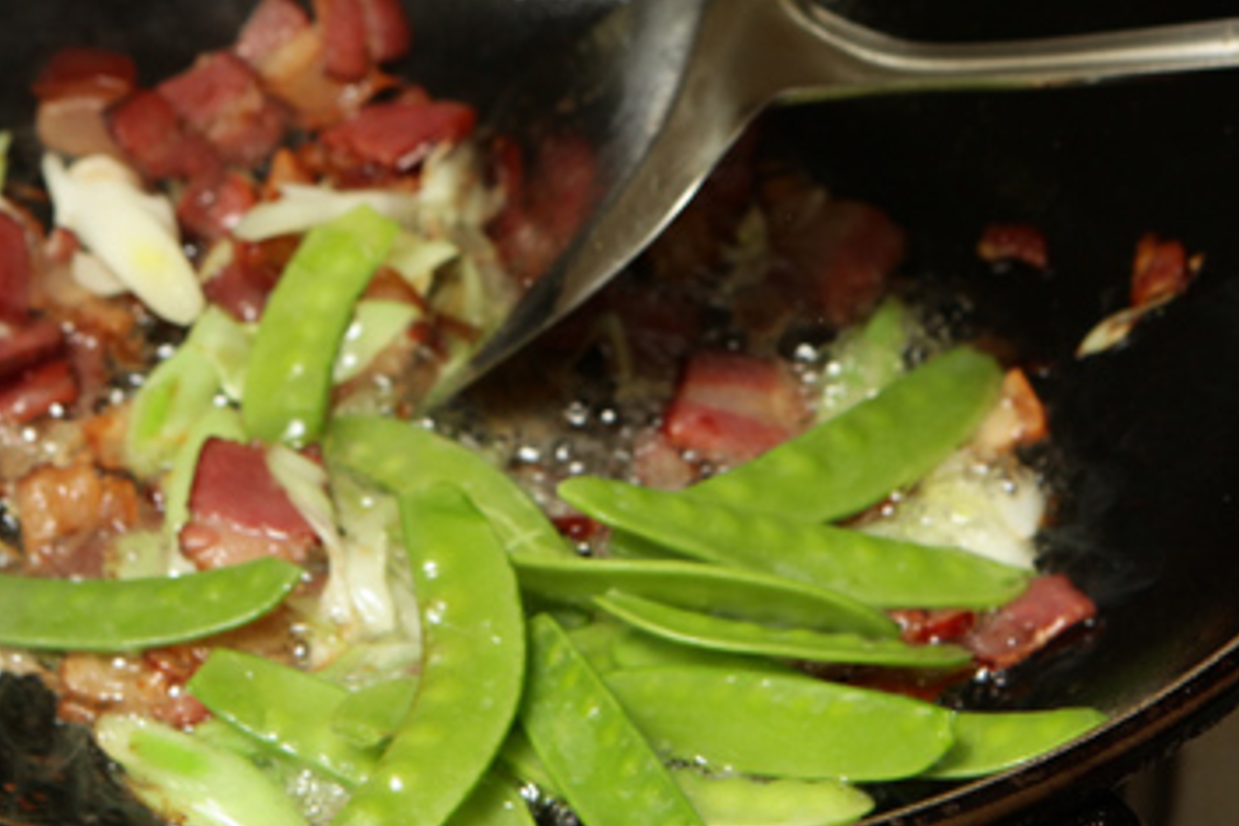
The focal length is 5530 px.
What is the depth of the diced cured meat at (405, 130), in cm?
100.7
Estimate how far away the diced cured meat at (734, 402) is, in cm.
95.8
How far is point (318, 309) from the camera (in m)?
0.96
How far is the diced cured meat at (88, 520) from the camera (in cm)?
94.7
